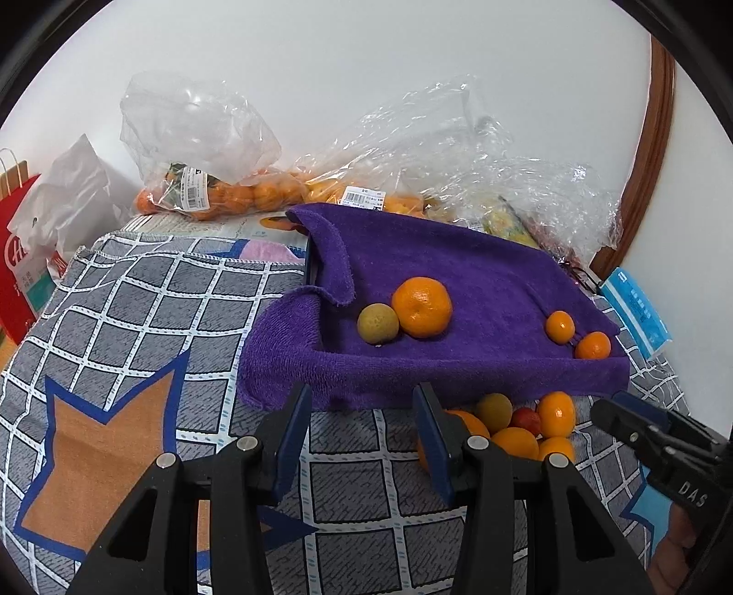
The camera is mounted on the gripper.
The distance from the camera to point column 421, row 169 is 0.344 m.
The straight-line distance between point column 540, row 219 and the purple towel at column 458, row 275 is 0.203 m.
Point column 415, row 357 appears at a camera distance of 0.191 m.
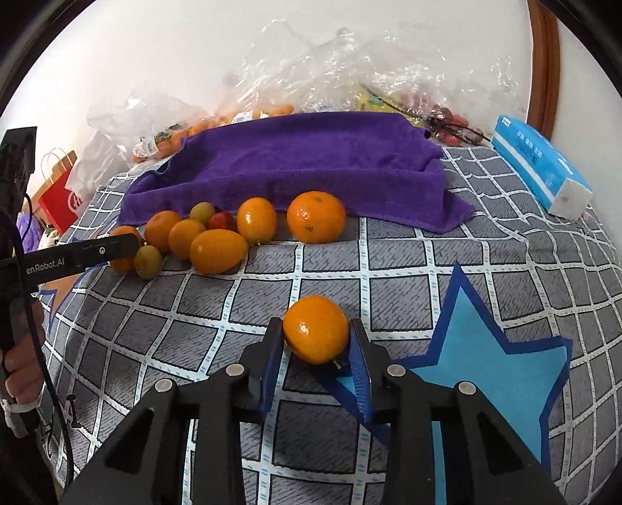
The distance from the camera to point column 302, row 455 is 0.081 m.
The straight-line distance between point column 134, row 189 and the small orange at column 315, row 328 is 0.270 m.
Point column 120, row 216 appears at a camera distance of 0.222 m.
